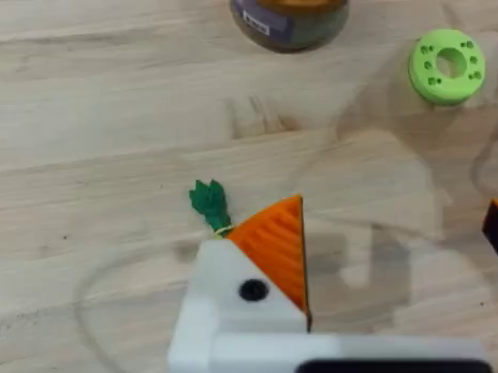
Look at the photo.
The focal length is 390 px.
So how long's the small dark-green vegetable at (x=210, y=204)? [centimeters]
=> 5.1
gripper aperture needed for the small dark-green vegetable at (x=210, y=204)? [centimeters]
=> 3.1
